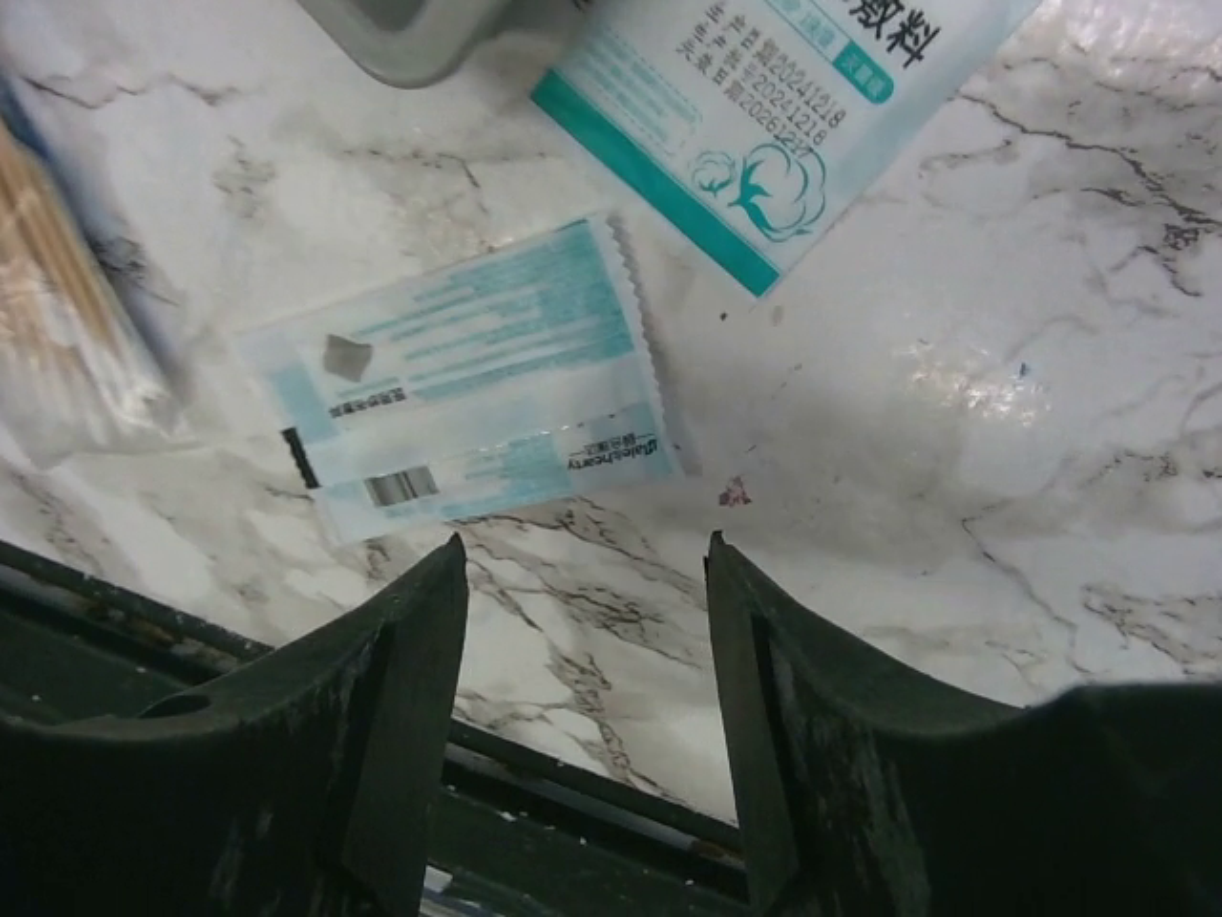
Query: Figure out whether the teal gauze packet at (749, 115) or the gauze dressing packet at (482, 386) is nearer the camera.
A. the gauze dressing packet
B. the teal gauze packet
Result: B. the teal gauze packet
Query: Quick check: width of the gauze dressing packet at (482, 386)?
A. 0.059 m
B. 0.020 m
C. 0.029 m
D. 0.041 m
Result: A. 0.059 m
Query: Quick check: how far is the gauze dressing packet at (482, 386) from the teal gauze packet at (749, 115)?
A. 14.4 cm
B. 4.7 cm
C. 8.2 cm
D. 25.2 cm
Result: C. 8.2 cm
